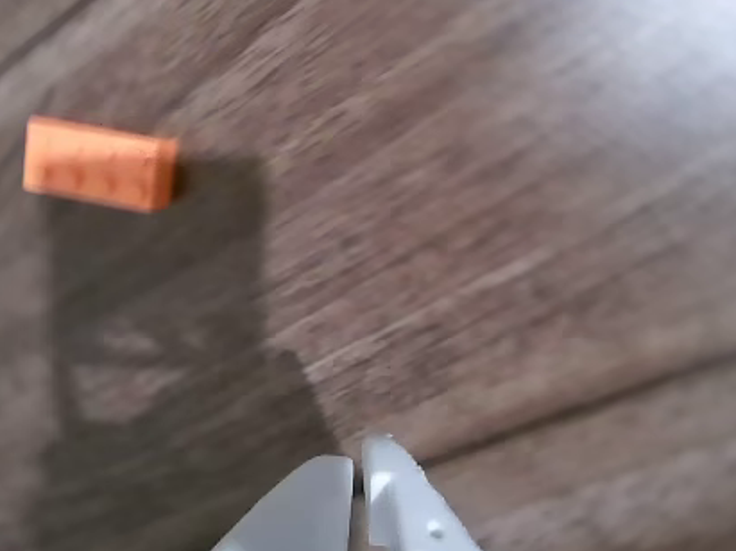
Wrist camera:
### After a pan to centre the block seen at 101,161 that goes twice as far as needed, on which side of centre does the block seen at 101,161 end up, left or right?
right

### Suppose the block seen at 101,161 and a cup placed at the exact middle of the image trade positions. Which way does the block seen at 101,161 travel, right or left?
right

